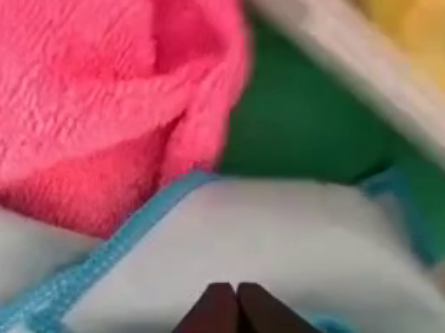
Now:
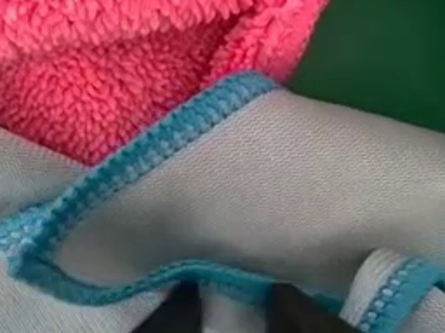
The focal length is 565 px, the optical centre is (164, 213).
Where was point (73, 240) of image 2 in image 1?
[86, 285]
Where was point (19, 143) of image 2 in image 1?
[42, 228]
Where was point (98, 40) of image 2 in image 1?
[83, 154]
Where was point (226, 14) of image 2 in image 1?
[165, 123]
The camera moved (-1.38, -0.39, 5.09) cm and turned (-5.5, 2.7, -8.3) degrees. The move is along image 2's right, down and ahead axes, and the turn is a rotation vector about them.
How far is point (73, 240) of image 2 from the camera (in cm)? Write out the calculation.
Same point in image 1: (86, 285)
Lens distortion: small
With the camera's turn undone = (86, 285) rotated by (5.5, -2.7, 8.3) degrees = (54, 217)
Parallax in y = 217 - 240 = -23 px
Pixels from centre = 217 - 213 = 4 px
Depth = (focal length × move down - pixels from centre × move ahead) / parallax = (565 × (-0.39) - 4 × 5.09) / (-23) = (-220.35 - 20.36) / (-23) = -240.71 / (-23) = 10.5 cm
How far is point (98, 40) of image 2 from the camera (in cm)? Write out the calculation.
Same point in image 1: (83, 154)
Lens distortion: small
With the camera's turn undone = (83, 154) rotated by (5.5, -2.7, 8.3) degrees = (68, 85)
Parallax in y = 85 - 40 = 45 px
Pixels from centre = 85 - 213 = -128 px
Depth = (focal length × move down - pixels from centre × move ahead) / parallax = (565 × (-0.39) - (-128) × 5.09) / 45 = (-220.35 - (-651.52)) / 45 = 431.17 / 45 = 9.6 cm
